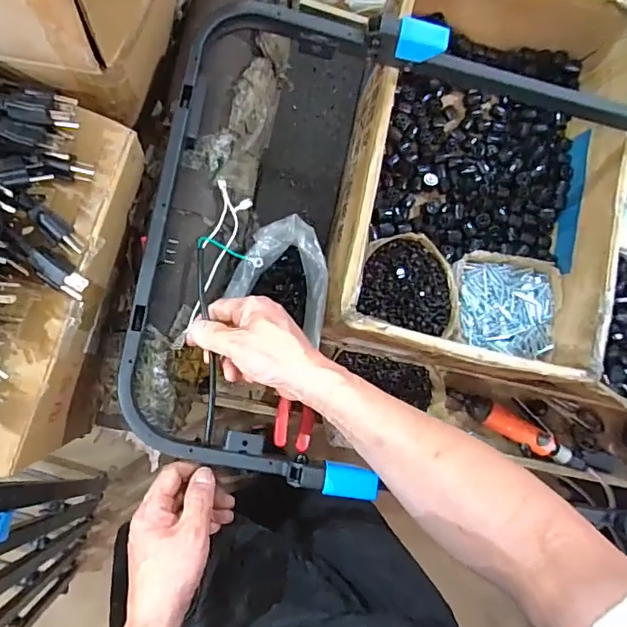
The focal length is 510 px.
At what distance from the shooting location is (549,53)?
842 mm

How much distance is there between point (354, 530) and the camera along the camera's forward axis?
2.431 feet

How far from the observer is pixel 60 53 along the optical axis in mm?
423

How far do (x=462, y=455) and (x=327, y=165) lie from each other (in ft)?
1.709

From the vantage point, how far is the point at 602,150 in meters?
0.760

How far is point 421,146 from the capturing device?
80.2 cm

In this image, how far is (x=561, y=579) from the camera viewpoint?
0.353 metres

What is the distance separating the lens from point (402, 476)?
1.449 ft

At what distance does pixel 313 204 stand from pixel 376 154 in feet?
0.652

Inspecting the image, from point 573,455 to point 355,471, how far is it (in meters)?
0.494

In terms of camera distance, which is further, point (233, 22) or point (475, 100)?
point (475, 100)

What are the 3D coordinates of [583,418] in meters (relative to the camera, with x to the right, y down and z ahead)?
(0.451, 0.178, 0.875)

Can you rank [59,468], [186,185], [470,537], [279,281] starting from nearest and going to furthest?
[470,537]
[186,185]
[279,281]
[59,468]

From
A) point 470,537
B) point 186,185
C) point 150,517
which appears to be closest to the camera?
point 470,537

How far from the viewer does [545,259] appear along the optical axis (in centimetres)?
78.7

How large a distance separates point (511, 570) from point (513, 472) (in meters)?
0.075

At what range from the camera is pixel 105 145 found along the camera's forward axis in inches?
18.48

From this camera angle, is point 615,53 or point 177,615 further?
point 615,53

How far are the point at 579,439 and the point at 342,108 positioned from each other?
671 millimetres

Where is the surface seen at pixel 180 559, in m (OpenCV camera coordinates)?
(-0.119, 0.219, 0.443)

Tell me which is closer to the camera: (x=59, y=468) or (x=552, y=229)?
(x=552, y=229)

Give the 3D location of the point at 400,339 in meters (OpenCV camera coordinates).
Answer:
(0.099, 0.032, 0.601)

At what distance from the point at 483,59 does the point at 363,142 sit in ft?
1.163
